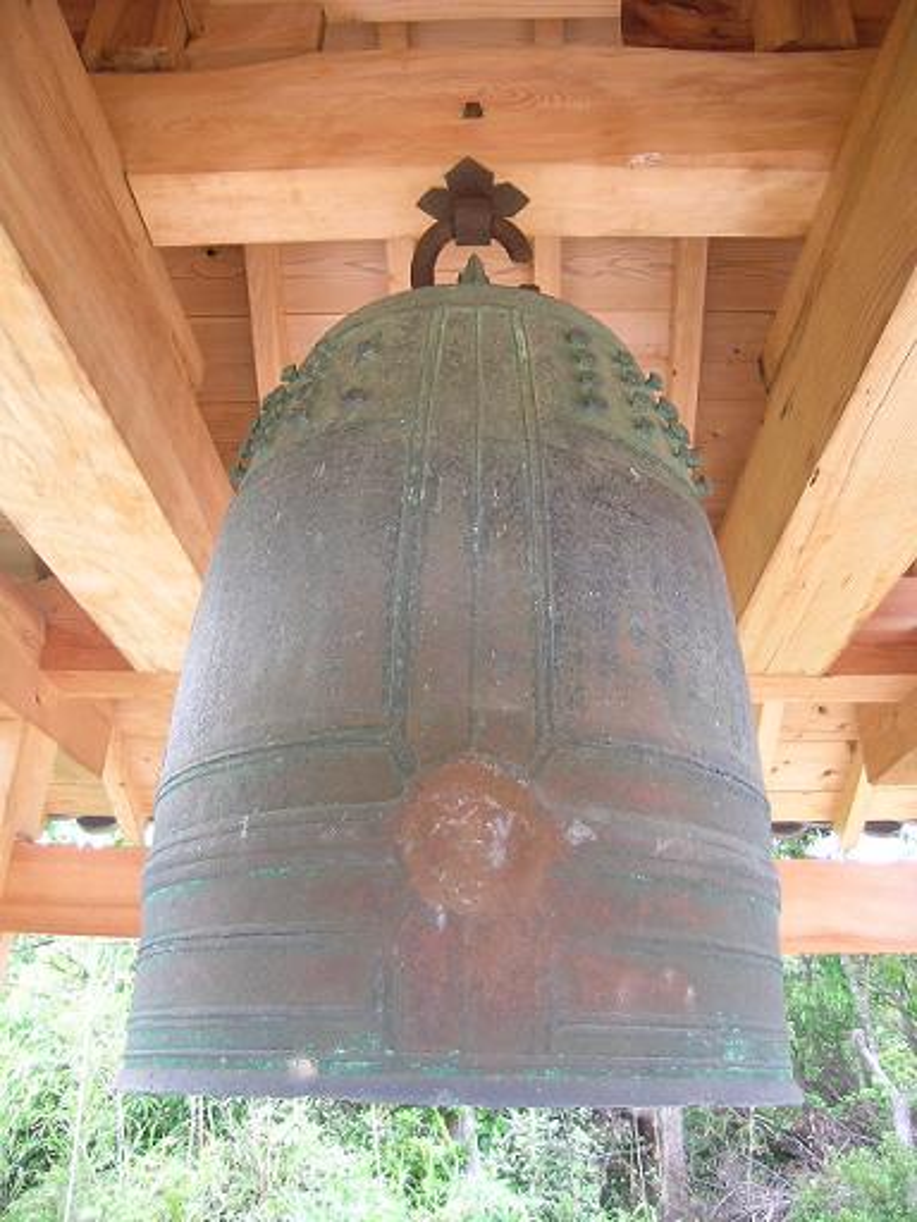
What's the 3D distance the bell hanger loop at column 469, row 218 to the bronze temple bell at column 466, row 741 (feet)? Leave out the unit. 3.3
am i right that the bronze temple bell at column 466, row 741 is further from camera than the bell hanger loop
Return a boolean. False
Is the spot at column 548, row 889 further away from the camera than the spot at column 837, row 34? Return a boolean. False
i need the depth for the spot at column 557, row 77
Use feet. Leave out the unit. 8.5
